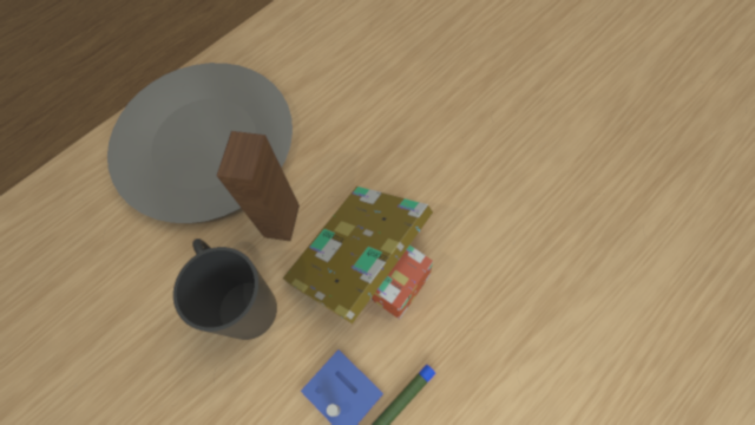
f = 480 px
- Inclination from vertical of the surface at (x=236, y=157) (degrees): 90
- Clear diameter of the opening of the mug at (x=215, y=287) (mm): 78
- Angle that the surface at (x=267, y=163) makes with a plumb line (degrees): 0
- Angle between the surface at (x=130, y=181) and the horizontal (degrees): 13
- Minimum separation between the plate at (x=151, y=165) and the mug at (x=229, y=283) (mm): 56
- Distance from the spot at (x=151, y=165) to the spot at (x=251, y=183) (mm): 278
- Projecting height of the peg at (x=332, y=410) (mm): 26
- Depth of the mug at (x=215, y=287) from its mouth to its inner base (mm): 102
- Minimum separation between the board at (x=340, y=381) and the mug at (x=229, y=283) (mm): 78
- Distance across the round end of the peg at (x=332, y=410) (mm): 11
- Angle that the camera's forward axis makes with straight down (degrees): 23
